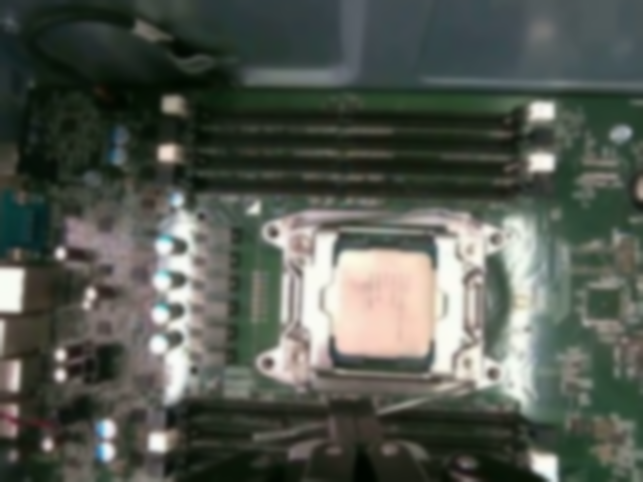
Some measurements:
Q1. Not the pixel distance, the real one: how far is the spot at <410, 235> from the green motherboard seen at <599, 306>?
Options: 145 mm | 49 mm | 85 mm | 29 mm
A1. 85 mm

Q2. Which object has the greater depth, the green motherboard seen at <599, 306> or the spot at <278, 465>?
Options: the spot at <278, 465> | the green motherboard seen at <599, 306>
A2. the green motherboard seen at <599, 306>

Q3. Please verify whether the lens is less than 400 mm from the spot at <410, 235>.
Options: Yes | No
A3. Yes

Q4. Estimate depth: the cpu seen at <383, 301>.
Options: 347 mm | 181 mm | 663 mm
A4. 181 mm

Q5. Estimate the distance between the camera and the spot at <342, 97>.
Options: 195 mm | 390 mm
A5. 195 mm

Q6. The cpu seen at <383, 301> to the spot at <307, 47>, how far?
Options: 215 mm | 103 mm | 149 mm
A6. 103 mm

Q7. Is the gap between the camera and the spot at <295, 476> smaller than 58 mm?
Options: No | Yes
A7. No

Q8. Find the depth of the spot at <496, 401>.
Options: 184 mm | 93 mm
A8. 184 mm

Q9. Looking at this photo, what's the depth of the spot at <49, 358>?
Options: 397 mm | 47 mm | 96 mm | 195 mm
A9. 195 mm

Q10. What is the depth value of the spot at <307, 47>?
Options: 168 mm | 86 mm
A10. 168 mm

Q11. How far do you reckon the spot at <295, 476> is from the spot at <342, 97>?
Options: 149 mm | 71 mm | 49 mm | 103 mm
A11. 149 mm

